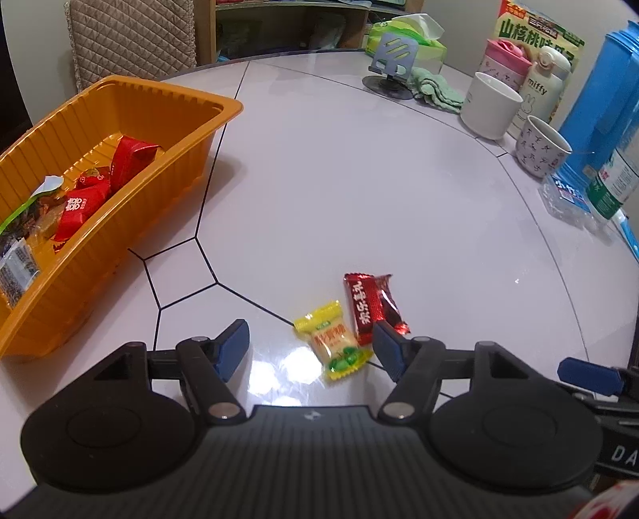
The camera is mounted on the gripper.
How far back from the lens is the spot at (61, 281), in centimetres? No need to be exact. 13 cm
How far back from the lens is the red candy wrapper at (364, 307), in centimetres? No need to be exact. 19 cm
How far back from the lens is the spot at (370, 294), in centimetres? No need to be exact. 19 cm
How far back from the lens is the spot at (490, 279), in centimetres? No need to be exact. 23 cm
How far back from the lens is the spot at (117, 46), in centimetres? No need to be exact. 62 cm
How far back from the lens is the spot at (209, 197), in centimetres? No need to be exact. 24 cm
